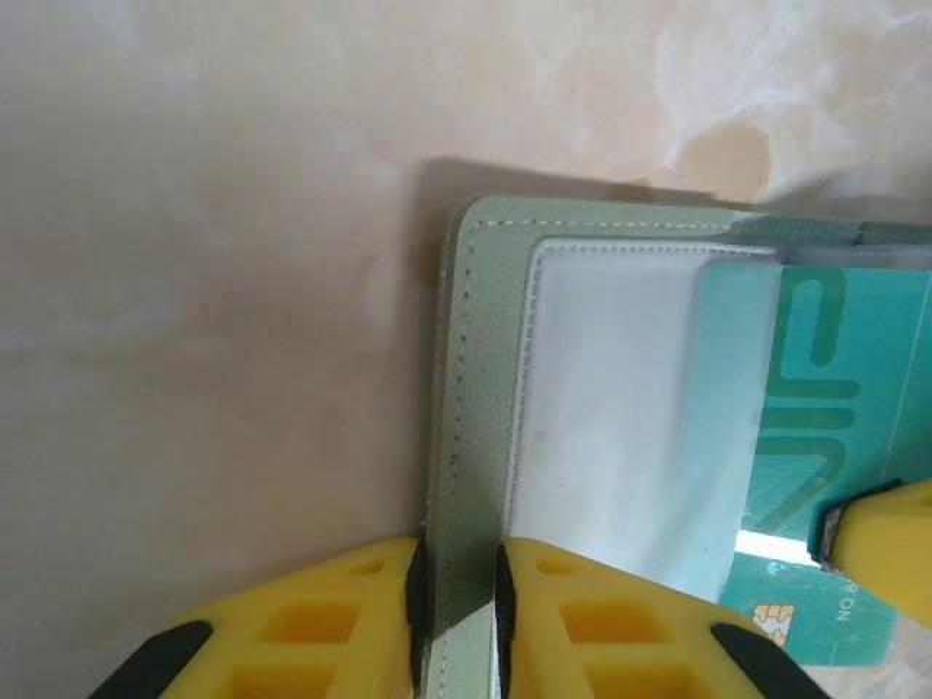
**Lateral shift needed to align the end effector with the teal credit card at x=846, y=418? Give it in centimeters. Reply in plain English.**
Measured left/right from the fingertips, the teal credit card at x=846, y=418 sits 7.2 cm to the right.

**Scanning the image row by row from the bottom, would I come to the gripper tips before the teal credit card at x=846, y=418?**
Yes.

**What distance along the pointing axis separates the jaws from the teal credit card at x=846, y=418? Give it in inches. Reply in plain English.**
To be level with the teal credit card at x=846, y=418, the gripper must still advance 0.8 in.

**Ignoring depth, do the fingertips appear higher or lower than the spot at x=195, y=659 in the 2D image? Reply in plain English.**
In the 2D image, the fingertips appear higher than the spot at x=195, y=659.

